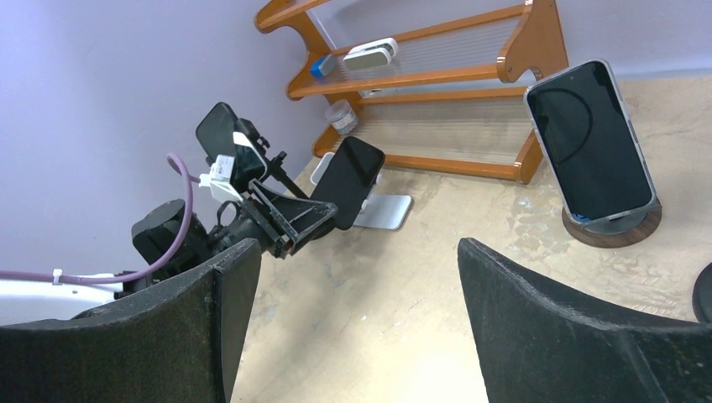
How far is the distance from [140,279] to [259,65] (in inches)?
20.36

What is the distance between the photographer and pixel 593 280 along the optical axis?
0.38m

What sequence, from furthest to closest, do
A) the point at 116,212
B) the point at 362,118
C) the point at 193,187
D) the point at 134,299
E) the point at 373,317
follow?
the point at 362,118, the point at 193,187, the point at 116,212, the point at 373,317, the point at 134,299

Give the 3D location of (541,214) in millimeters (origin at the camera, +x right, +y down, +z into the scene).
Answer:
(224, 9, 454)

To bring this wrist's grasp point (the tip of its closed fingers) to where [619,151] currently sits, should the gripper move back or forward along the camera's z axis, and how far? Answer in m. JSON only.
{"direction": "forward", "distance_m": 0.185}

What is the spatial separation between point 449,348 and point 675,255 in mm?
242

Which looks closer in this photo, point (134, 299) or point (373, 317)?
point (134, 299)

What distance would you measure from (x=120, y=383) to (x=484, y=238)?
1.514ft

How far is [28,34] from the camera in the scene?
1.780 feet

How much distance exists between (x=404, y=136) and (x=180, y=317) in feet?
2.21

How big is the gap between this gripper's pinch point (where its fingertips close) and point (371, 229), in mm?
457

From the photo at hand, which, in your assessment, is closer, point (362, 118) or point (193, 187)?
point (193, 187)

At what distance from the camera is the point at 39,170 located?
581 mm

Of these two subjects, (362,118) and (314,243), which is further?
(362,118)

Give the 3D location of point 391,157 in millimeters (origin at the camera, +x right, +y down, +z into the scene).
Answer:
(53, -93, 675)

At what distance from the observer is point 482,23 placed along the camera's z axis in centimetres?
52.4

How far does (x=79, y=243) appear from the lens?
634mm

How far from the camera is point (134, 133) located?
0.65 meters

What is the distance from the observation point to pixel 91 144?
616 millimetres

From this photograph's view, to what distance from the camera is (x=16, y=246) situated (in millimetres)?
584

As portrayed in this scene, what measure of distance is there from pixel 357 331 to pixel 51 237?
0.54 meters

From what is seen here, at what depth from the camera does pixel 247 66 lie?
749mm

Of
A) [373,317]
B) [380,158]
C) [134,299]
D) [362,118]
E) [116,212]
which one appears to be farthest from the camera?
[362,118]

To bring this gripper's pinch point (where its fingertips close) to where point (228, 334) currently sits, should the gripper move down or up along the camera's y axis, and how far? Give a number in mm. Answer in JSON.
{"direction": "down", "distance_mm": 25}

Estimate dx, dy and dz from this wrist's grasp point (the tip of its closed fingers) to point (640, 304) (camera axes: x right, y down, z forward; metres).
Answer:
(0.263, 0.076, 0.191)

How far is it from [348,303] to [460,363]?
0.619 ft

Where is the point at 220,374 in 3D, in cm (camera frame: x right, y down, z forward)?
(-4.2, 4.9, 10.7)
